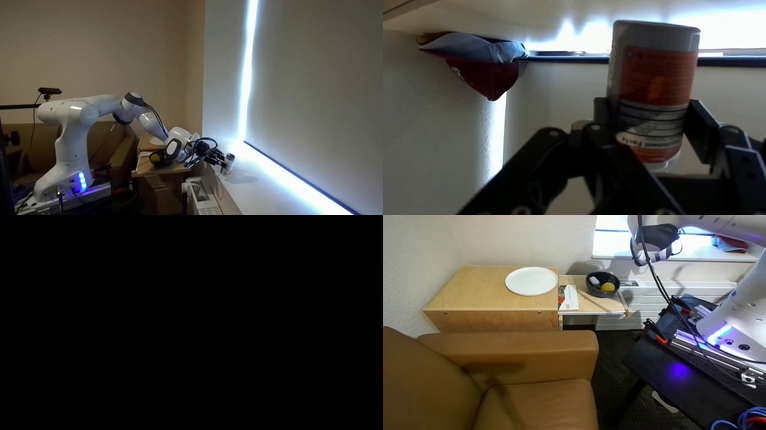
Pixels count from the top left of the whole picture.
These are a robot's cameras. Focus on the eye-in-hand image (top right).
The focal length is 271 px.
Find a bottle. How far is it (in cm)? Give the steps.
Pixel: (655, 75)
Edge pixels: (606, 91), (689, 100)
Size in the image = sqrt((689 - 606)^2 + (100 - 91)^2) = 83 px
Real size ≈ 4.7 cm
Distance from the camera = focal length * real size / size in the image = 271 * 4.7 / 83 = 15.3 cm
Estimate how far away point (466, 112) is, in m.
0.836
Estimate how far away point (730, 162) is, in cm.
9.4
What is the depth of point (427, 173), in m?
0.779
